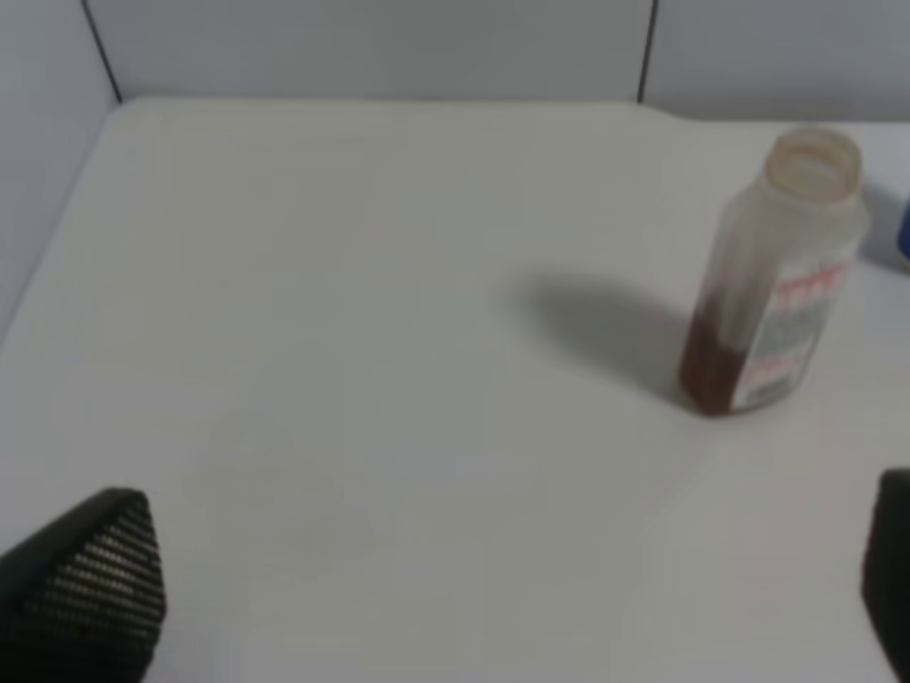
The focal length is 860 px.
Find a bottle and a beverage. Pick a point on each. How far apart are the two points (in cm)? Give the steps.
Bottle: pixel (775, 278), depth ≈ 36.1 cm
Beverage: pixel (711, 363), depth ≈ 41.4 cm
Offset in the image plane ≈ 3.8 cm
Depth offset = 41.4 - 36.1 = 5.3 cm
Total distance = √(offset in the image plane² + depth offset²) = √(3.8² + 5.3²) = 6.5 cm
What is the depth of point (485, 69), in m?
0.61
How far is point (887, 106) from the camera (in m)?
0.60
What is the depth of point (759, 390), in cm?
42.3
